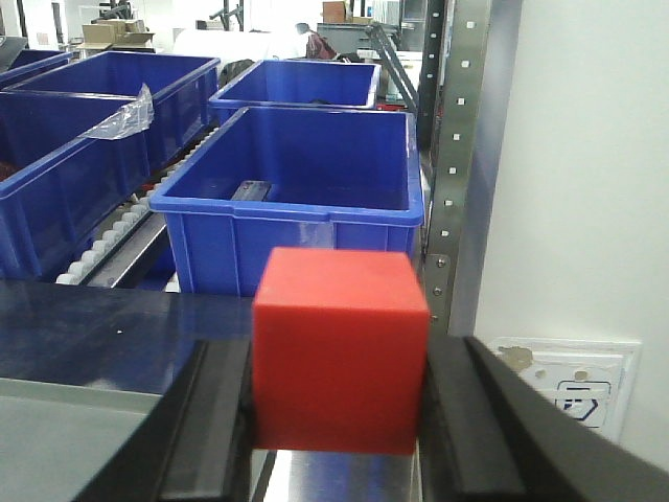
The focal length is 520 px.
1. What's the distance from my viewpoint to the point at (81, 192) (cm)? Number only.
85.8
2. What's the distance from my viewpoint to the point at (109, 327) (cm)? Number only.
61.2
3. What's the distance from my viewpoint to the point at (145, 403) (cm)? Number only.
47.5
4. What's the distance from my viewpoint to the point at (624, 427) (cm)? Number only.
93.4
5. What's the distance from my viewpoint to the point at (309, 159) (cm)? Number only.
105.5
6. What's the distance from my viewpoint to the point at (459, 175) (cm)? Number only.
73.6
